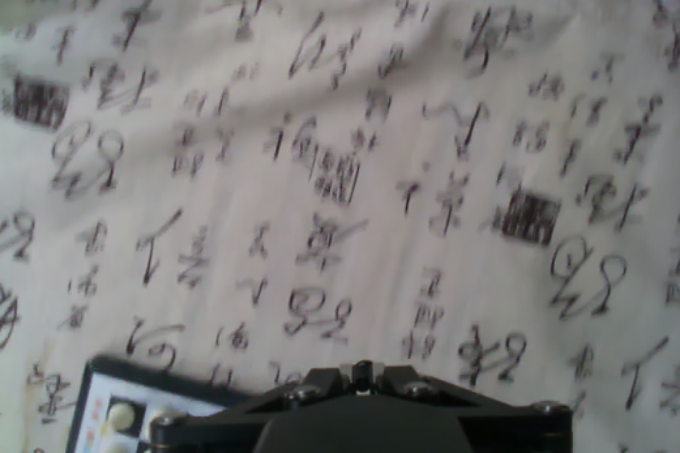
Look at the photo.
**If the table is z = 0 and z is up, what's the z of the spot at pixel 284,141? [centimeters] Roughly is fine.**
Its height is 0 cm.

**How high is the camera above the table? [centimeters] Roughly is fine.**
It's 36 cm up.

